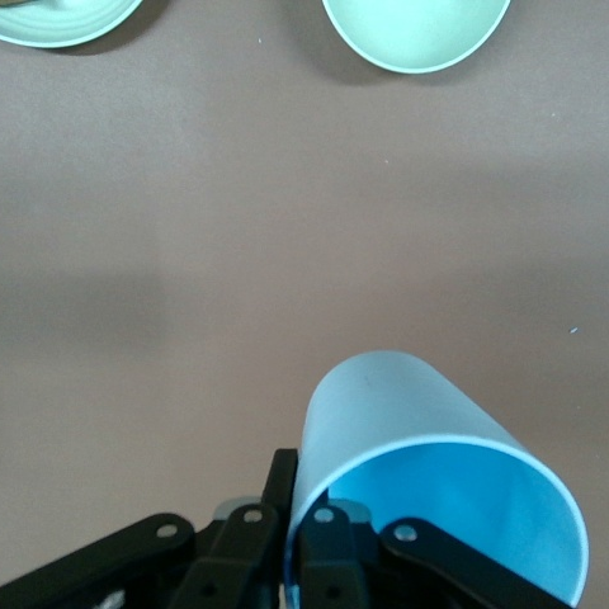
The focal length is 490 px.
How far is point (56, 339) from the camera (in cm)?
44.9
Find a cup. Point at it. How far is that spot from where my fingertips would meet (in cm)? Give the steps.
Where the fingertips would meet: pixel (300, 495), depth ≈ 16.4 cm
Cup: pixel (396, 443), depth ≈ 11.5 cm
Forward = object depth - fingertip depth = 11.5 - 16.4 = -4.9 cm
Right of the fingertips ≈ 2.6 cm
Down from the fingertips ≈ -3.1 cm
Straight-line distance = sqrt(forward^2 + right^2 + down^2) = sqrt((-4.9)^2 + 2.6^2 + (-3.1)^2) = 6.4 cm
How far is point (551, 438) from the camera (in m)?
0.519
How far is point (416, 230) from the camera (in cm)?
43.5
